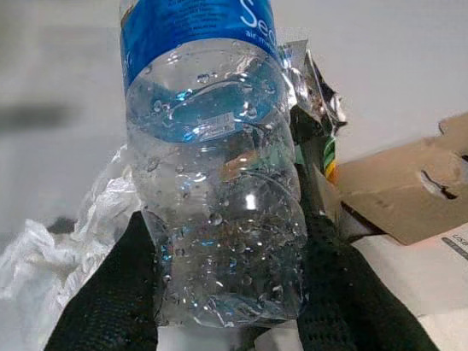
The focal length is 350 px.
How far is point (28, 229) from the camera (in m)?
0.133
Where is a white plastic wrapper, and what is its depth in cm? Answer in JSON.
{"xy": [42, 269], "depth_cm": 12.7}
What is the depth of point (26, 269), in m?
0.127
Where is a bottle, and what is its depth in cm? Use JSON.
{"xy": [211, 145], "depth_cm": 9.1}
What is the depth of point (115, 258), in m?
0.075
